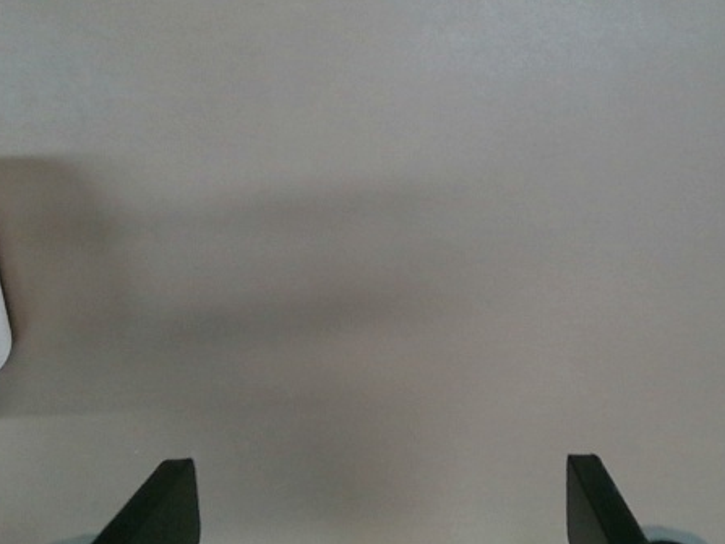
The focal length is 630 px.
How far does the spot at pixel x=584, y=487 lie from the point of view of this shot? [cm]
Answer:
About 12.9 cm
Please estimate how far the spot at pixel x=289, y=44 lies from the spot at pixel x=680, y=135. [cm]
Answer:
About 35.2 cm
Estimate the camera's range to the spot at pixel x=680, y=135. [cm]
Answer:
About 52.3 cm
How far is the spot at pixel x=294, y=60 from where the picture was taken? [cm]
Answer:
About 54.6 cm
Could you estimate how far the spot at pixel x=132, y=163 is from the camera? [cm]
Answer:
About 58.9 cm
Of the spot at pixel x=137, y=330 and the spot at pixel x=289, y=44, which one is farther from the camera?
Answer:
The spot at pixel x=137, y=330
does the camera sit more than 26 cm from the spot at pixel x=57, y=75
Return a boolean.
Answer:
True
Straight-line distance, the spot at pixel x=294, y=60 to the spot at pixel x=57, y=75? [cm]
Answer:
About 21.3 cm
